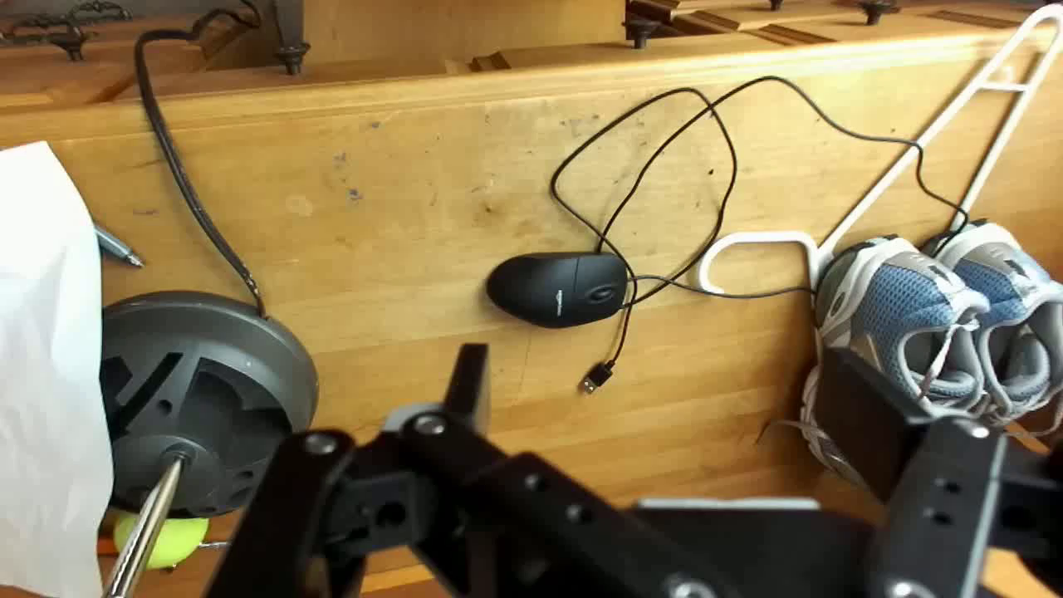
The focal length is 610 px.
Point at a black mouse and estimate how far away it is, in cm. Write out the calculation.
Location: (559, 289)
Endpoints: (487, 290), (624, 290)
Size in the image = 624 - 487 = 137 px
True size ≈ 10.4 cm
Depth = focal length * true size / size in the image = 610 * 10.4 / 137 = 46.3 cm
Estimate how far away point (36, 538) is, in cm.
36.1
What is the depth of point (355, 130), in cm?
38.9
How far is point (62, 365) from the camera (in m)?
0.350
